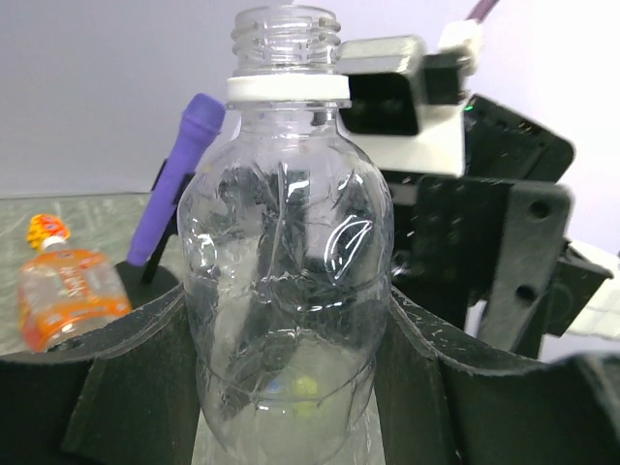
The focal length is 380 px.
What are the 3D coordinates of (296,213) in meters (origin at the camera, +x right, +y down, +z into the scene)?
(-0.003, -0.005, 0.085)

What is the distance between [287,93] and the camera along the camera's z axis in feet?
0.276

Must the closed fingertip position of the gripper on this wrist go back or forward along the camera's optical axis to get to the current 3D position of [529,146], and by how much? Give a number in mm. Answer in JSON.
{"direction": "forward", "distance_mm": 67}

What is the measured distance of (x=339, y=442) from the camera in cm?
9.9

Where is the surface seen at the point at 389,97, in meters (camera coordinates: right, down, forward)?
(0.037, -0.062, 0.170)

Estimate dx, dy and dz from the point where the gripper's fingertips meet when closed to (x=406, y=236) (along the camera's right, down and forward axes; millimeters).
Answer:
(55, -17, 43)

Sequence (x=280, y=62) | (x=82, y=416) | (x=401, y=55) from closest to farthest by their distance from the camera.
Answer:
1. (x=82, y=416)
2. (x=280, y=62)
3. (x=401, y=55)

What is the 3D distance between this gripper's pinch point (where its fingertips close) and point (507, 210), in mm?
89

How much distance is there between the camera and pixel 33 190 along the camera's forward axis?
645 millimetres

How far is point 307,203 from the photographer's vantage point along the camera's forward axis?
0.281 feet

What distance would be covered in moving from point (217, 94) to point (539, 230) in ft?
2.528

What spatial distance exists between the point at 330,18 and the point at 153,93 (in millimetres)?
699

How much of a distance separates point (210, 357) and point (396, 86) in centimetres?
13.3

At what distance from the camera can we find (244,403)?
0.093 meters

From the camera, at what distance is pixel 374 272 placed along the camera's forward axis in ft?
0.313

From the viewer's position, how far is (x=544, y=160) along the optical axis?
22.4 centimetres

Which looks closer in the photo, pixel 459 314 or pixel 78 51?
pixel 459 314

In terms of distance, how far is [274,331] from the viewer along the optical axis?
0.286 ft

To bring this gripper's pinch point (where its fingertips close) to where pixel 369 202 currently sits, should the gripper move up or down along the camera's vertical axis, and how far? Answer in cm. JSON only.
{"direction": "up", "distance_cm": 2.6}

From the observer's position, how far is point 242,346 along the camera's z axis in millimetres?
89

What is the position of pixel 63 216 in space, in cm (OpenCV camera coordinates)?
(-41.5, -3.1, 63.6)

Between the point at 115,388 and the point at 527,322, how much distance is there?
0.134 meters

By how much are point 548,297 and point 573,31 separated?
0.583 meters

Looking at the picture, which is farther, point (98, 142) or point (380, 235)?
point (98, 142)

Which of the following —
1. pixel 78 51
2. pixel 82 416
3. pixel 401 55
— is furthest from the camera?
pixel 78 51

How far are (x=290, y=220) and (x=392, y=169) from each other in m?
0.124

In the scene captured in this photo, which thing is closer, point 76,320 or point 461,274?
point 461,274
